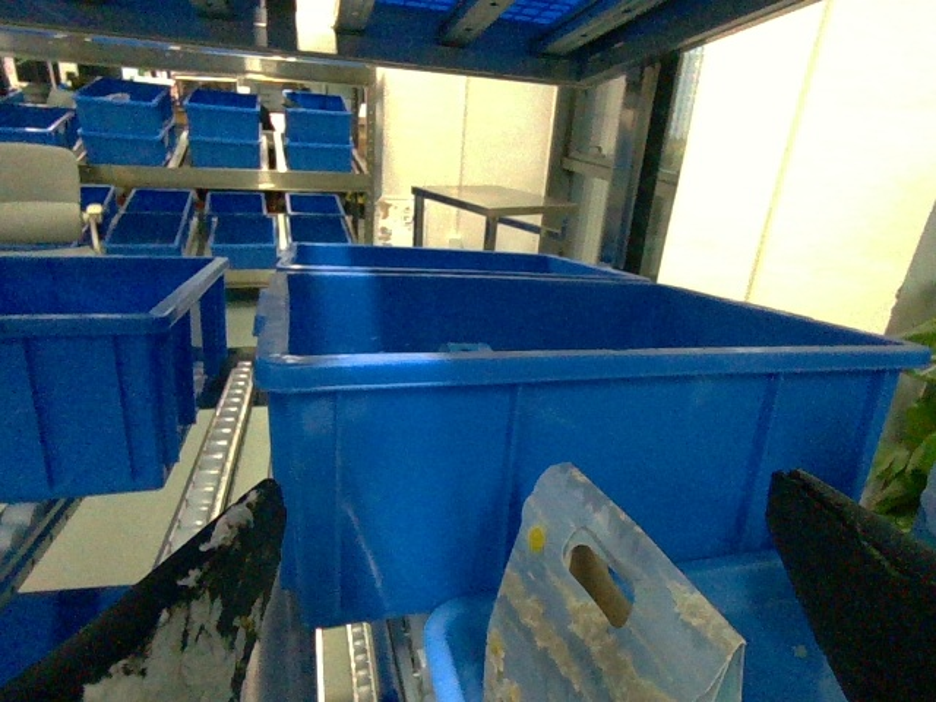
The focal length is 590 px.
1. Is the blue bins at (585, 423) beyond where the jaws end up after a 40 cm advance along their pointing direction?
no
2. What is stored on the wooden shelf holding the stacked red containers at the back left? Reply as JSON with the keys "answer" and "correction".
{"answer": null, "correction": "The stacked containers at the back left are blue, not red, and they sit on a metal rack rather than a wooden shelf."}
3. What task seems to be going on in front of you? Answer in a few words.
Handling a bag at a bin
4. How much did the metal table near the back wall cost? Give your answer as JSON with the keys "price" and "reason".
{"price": null, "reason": "I can't tell what the table cost from a photo; no price is shown."}
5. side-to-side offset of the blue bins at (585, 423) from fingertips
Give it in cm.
right by 6
